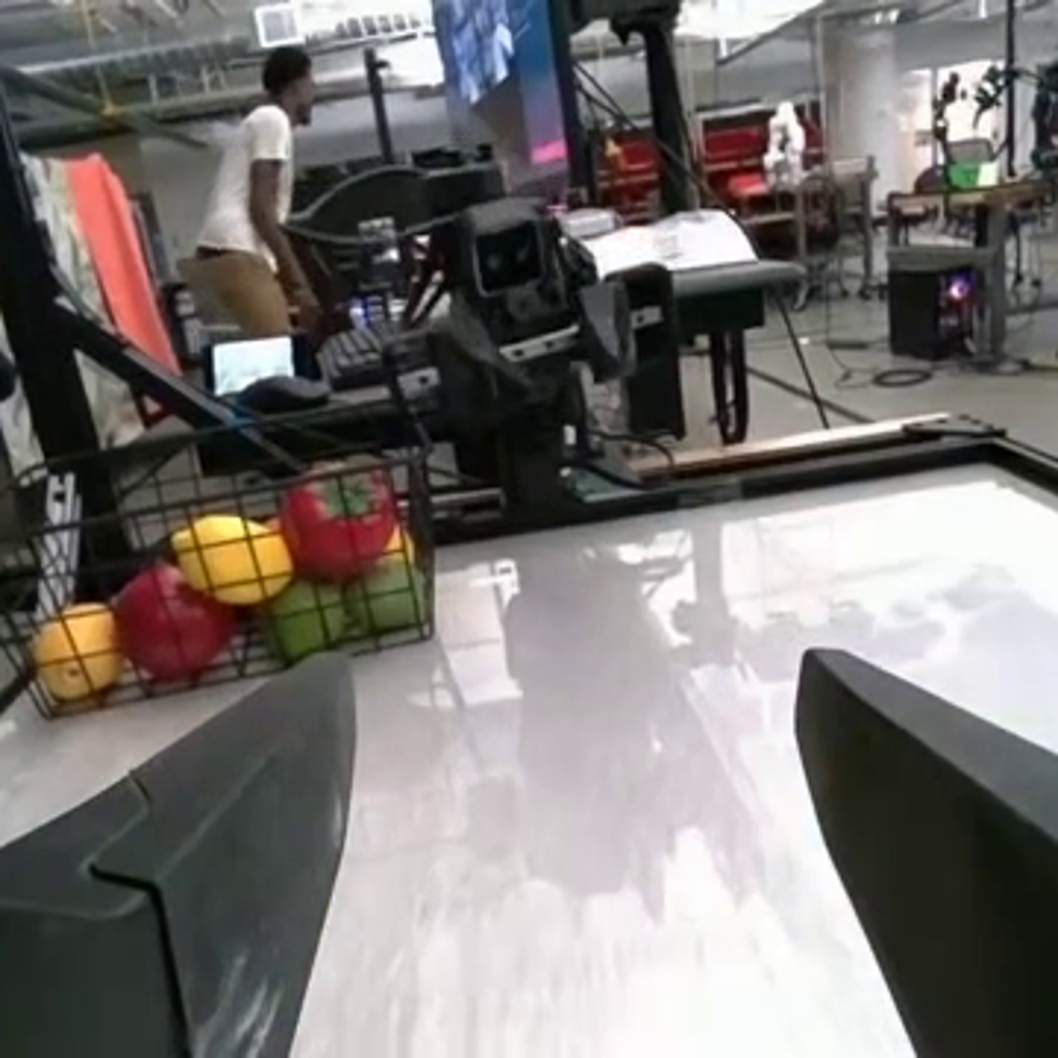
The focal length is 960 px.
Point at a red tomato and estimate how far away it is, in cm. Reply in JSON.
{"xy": [342, 504], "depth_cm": 59.8}
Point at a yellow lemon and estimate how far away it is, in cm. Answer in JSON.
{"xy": [230, 553], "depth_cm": 59.4}
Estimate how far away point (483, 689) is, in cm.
52.3
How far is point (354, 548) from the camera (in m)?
0.595
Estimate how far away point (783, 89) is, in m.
4.522
